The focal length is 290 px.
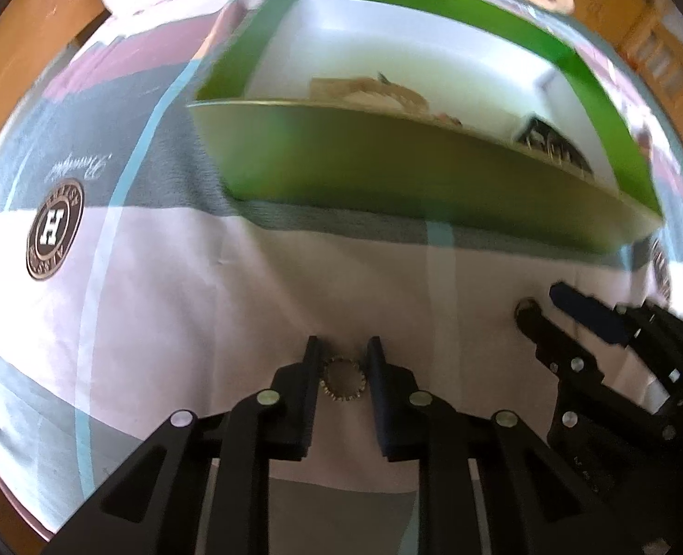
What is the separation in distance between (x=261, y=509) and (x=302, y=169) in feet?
0.385

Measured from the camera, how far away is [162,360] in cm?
11.9

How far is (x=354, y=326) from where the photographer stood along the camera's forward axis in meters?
0.132

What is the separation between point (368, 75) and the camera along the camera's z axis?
0.573ft

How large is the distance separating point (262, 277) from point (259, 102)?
81mm

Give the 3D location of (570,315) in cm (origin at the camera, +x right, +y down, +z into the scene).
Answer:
(13.3, 2.3, 12.5)

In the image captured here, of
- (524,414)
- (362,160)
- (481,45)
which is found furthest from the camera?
(481,45)

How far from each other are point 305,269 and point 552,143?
0.623ft

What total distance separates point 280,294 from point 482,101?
0.711ft

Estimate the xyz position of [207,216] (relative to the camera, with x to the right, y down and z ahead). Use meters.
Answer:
(-0.072, -0.033, 0.139)

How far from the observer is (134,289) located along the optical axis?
0.126 metres

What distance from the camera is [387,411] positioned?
0.078m

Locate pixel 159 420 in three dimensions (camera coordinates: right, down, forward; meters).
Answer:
(-0.093, 0.074, 0.111)

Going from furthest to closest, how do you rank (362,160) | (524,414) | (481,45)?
1. (481,45)
2. (524,414)
3. (362,160)

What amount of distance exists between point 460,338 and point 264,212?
0.121 meters

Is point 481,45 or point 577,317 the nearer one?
point 577,317

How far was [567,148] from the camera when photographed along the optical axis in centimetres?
14.9

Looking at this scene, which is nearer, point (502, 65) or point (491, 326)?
point (491, 326)

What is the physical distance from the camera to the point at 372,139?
91 mm

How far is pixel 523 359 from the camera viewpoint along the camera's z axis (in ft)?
0.444

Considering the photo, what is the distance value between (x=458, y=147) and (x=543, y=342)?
0.326 feet

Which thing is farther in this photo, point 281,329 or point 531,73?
point 531,73

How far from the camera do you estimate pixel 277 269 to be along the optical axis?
0.135 m
